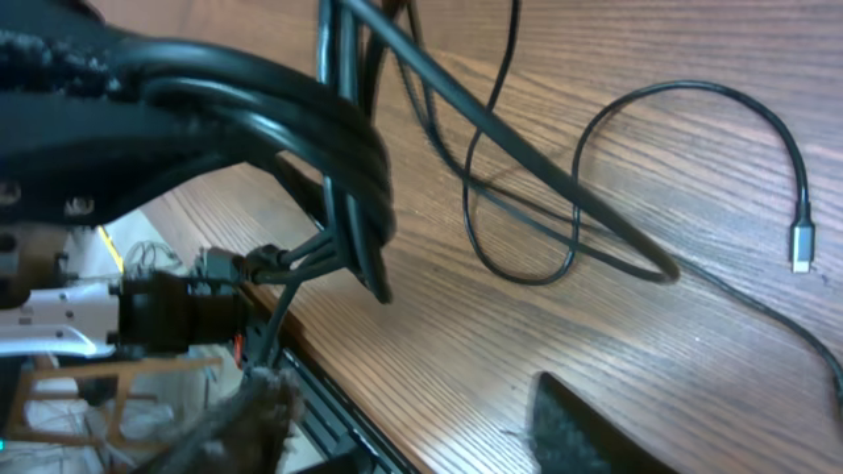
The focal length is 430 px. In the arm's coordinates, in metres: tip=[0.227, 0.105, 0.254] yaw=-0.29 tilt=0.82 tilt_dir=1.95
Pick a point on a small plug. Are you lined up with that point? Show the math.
Small plug: at (804, 225)
Spot straight below the gripper: (618, 339)
Offset right in the picture ≈ 0.111 m
Offset up in the picture ≈ 0.072 m
Picture right, in the arm's axes = (cos(yaw), sin(yaw)) = (cos(-0.29), sin(-0.29)) = (0.958, -0.286)
Picture up, in the arm's axes = (-sin(yaw), cos(yaw)) = (0.286, 0.958)
Move = offset right × picture right + offset up × picture up = 0.111 × (0.958, -0.286) + 0.072 × (0.286, 0.958) = (0.127, 0.037) m
Target = tip + move = (0.227, 0.105) + (0.127, 0.037) = (0.354, 0.142) m
Length of the move = √(0.127² + 0.037²) = 0.132 m
Lined up (within 0.02 m)? 0.132 ≥ 0.02, so no
